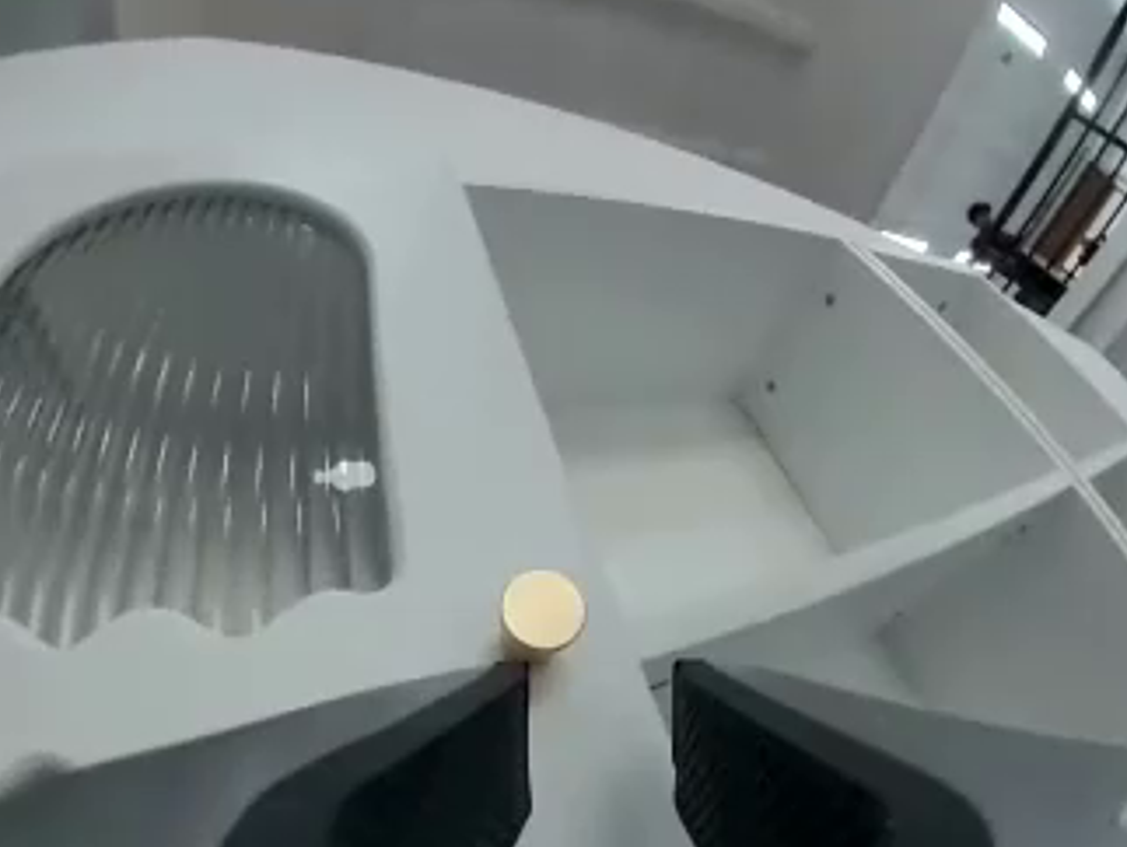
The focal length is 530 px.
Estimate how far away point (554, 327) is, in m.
0.452
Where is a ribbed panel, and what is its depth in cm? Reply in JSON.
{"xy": [152, 421], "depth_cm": 14.3}
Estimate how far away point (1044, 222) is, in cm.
340.2
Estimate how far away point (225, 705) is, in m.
0.108
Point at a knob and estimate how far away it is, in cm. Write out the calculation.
Pixel: (540, 614)
Endpoints: (544, 572), (544, 659)
Size in pixels = 659 - 572 = 87 px
Real size: about 2.1 cm
Distance = focal length * real size / size in pixels = 530 * 2.1 / 87 = 12.8 cm
